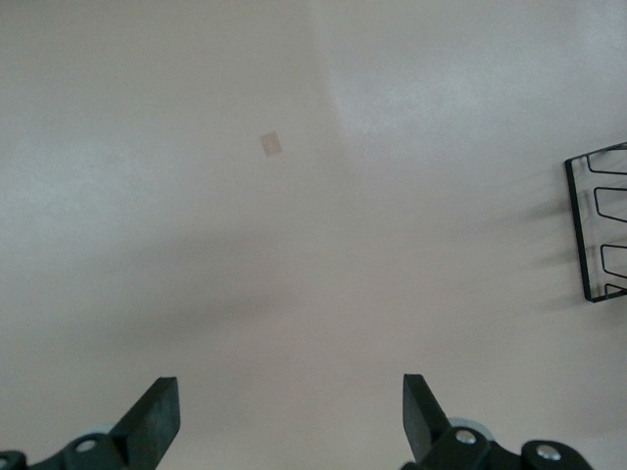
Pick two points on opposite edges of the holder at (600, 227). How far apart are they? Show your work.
True size ≈ 22.9 cm
Edges: (595, 151), (595, 302)
Size in pixels = 302 - 151 = 151 px
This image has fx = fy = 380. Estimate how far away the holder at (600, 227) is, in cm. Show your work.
Distance = focal length · true size / size in pixels = 380 · 22.9 / 151 = 57.6 cm
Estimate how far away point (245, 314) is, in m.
0.581
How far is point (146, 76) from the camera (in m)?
0.516
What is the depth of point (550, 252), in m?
0.571
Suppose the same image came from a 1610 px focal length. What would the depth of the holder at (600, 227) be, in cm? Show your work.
Distance = focal length · true size / size in pixels = 1610 · 22.9 / 151 = 244.2 cm
